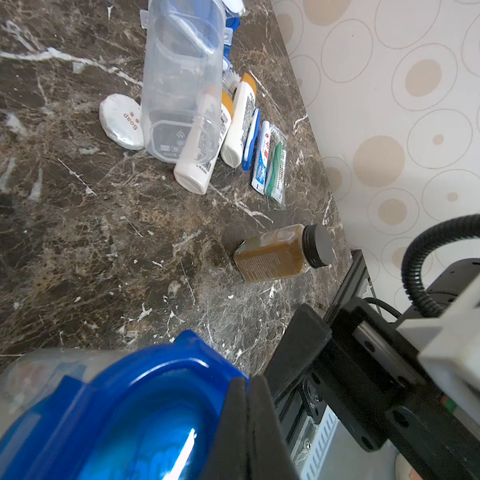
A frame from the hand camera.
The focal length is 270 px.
**What's the left/right, up/down, in/out move that gets the jaws onto the round soap packet?**
10.8 cm left; 6.9 cm up; 18.9 cm forward

**Can you tell how far the small brown jar is from the camera?**
About 28.4 cm

**distance gripper fingertips→the wrapped green toothbrush?**
About 34.8 cm

**I need to line up with the small brown jar. How far sideways?**
3.8 cm right

